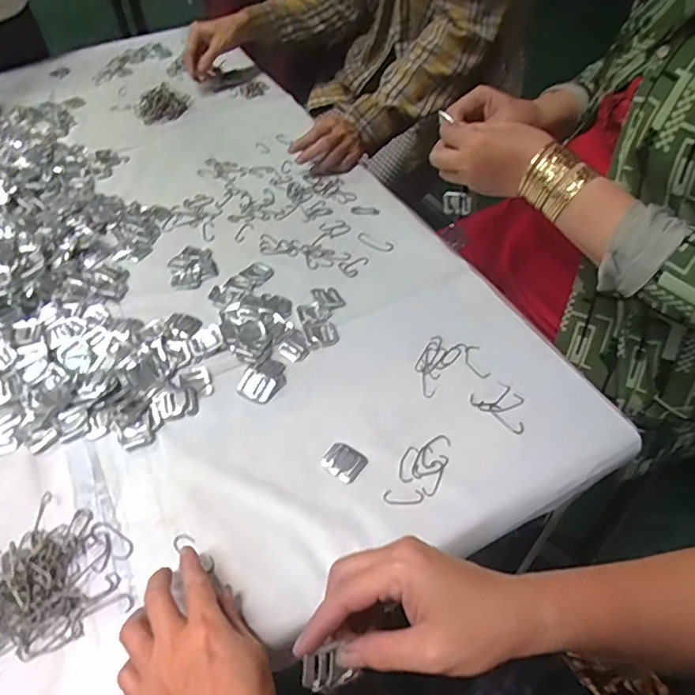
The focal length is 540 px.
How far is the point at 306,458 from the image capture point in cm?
49.9

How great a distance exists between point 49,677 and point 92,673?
0.101ft

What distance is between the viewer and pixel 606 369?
0.619 meters

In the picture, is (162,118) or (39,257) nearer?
(39,257)

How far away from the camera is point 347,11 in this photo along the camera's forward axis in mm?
1031

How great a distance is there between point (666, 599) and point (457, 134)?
44.6 centimetres

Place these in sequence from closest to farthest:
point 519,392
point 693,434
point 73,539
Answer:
point 73,539
point 519,392
point 693,434

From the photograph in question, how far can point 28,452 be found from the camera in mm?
511

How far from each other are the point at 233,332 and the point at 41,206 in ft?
1.278

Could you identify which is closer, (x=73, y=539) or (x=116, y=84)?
(x=73, y=539)

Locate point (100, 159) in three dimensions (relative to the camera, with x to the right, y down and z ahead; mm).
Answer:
(-389, -297, 853)

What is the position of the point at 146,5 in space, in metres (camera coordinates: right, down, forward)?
(-0.663, -1.129, 1.788)

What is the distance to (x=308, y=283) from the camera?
0.648m

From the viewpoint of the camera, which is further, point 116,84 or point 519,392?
point 116,84

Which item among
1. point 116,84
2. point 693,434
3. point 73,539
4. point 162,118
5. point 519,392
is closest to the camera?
point 73,539

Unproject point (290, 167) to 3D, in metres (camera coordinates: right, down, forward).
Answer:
(-0.087, -0.272, 0.820)

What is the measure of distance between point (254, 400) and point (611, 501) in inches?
39.53

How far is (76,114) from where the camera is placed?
961 millimetres

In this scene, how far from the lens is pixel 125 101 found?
3.226 feet

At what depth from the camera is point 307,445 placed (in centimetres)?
50.8

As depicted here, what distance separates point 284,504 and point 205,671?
15.3 centimetres

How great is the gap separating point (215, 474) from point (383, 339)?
8.80 inches

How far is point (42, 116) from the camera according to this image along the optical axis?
96.3 cm
